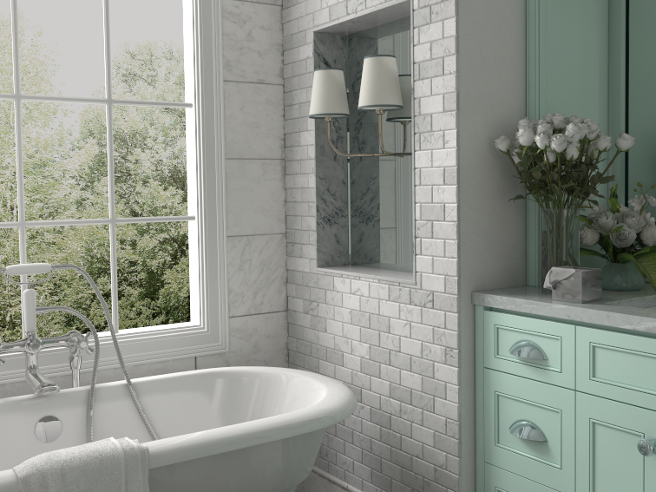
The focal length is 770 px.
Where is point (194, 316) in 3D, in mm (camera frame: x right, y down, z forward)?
(-629, 331, 3620)

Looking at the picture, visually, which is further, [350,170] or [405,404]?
[350,170]

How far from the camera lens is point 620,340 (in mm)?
2353

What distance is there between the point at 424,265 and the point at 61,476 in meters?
1.50

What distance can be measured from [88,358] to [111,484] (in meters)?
1.19

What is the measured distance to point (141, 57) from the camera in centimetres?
856

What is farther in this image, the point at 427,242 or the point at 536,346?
the point at 427,242

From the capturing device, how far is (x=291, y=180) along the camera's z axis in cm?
374

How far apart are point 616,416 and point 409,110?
150cm

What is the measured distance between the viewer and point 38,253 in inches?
317

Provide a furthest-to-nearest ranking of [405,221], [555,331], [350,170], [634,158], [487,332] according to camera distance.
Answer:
[350,170], [405,221], [634,158], [487,332], [555,331]

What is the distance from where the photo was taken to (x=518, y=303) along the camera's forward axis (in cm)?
267

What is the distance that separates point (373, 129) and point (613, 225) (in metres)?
1.15

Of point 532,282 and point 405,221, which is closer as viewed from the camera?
point 532,282

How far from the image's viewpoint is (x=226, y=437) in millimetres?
2444

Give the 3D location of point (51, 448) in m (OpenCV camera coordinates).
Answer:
(-1.05, 0.77, 2.91)

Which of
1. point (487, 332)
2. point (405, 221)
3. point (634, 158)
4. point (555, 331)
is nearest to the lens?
point (555, 331)

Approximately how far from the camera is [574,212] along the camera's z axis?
107 inches

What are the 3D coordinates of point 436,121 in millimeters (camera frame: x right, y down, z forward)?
(401, -462, 2861)

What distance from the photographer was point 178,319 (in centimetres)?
898

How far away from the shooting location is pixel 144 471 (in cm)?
226

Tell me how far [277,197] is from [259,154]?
231mm

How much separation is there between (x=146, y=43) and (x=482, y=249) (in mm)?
6688
